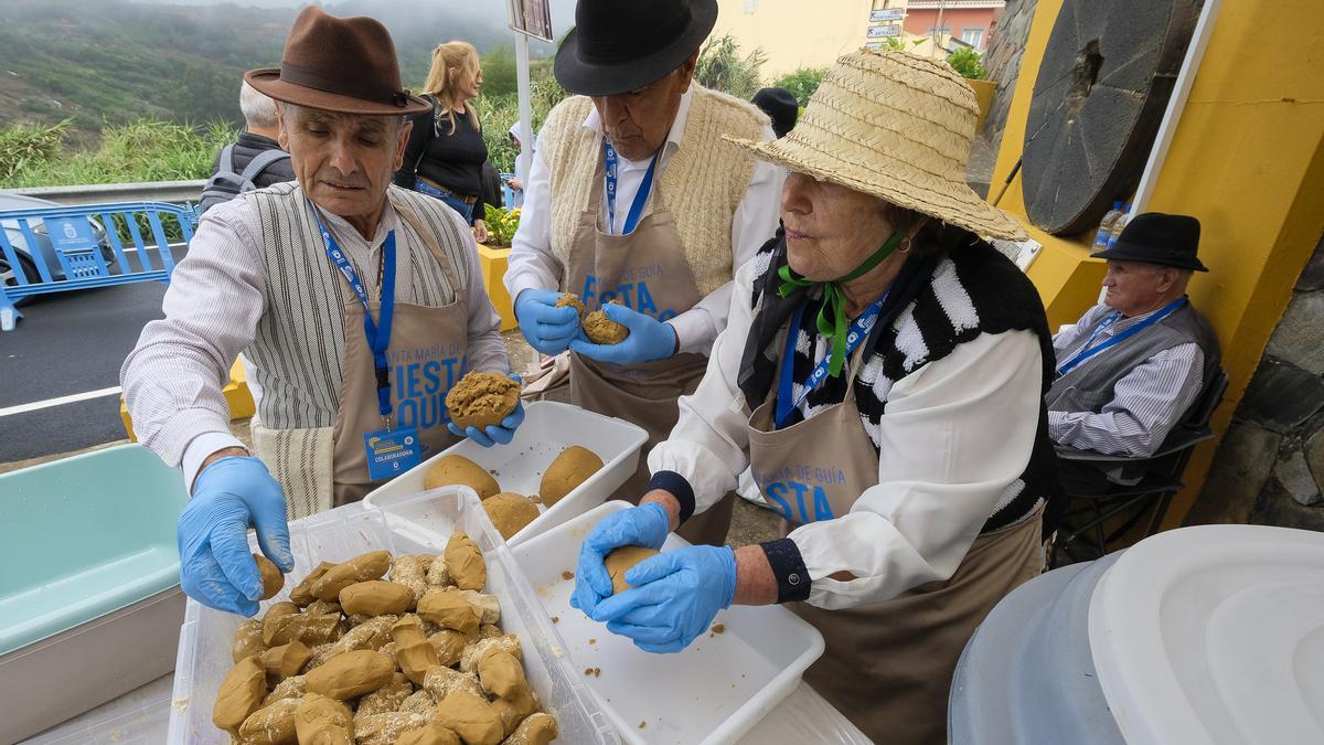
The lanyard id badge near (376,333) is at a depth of 117.9 cm.
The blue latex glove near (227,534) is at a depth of 82.7 cm.
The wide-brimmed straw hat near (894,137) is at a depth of 86.9 cm.
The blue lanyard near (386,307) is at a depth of 118.7 cm.
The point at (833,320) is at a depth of 97.8 cm.
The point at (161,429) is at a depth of 94.0 cm.
